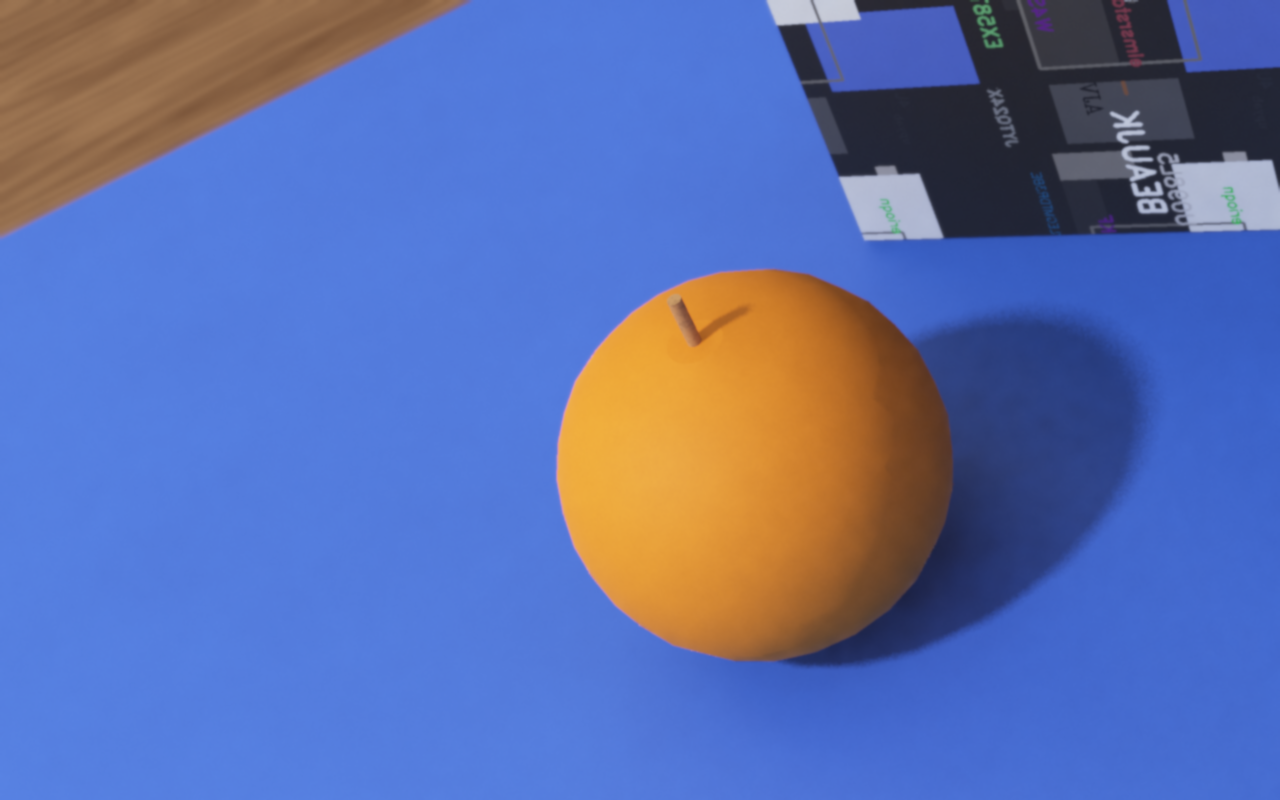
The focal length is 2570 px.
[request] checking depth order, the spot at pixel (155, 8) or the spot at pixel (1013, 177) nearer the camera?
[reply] spot at pixel (1013, 177)
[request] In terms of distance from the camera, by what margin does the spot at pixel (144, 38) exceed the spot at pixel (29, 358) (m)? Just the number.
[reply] 1.397
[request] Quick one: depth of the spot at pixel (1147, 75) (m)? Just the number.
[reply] 0.464
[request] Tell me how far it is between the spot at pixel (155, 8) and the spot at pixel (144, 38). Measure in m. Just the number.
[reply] 0.037
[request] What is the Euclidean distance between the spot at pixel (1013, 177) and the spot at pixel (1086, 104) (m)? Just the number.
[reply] 0.026
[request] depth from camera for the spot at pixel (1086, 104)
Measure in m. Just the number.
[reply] 0.474
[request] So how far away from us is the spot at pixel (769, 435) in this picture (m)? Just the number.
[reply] 0.413
